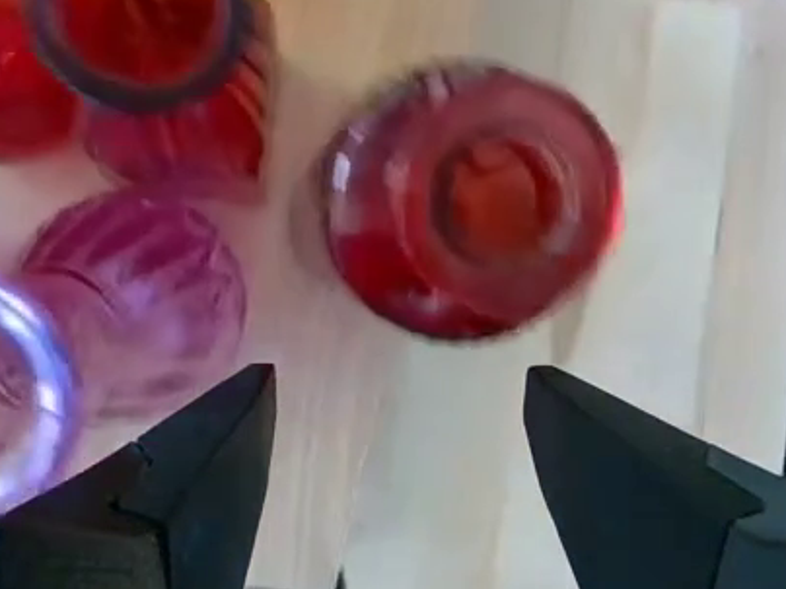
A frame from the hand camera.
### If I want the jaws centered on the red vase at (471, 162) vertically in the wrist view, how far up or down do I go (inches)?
up: 1.6 inches

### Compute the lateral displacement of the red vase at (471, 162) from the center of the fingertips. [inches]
right: 0.3 inches

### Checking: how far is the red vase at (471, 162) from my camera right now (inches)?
roughly 3.7 inches

